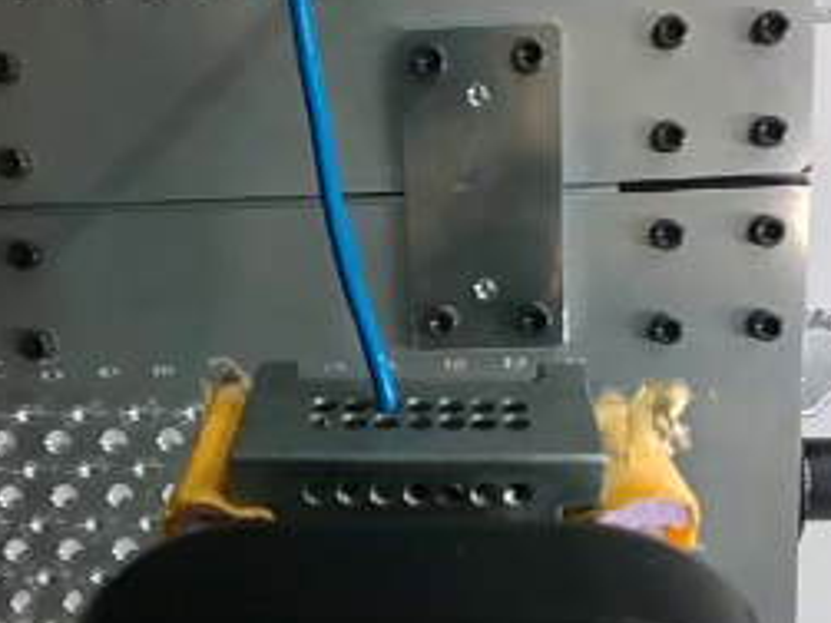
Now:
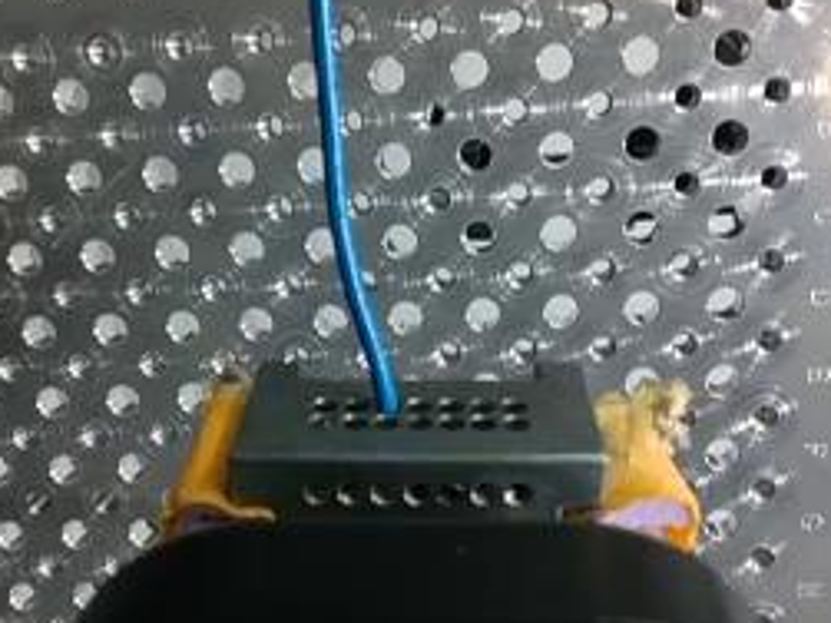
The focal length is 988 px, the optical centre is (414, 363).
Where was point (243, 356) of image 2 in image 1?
hidden
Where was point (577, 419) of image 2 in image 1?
on the gripper
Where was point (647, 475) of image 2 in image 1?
on the gripper
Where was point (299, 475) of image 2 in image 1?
on the gripper
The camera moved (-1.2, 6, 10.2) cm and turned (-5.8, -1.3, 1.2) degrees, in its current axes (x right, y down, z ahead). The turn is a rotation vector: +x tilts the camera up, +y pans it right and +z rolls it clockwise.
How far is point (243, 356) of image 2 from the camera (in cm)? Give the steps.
In image 1: hidden, so can't triangulate
Depth by eye ≈ 26.7 cm
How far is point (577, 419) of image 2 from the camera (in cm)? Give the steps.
In image 1: it moves with the camera, so can't triangulate
Depth by eye ≈ 11.8 cm
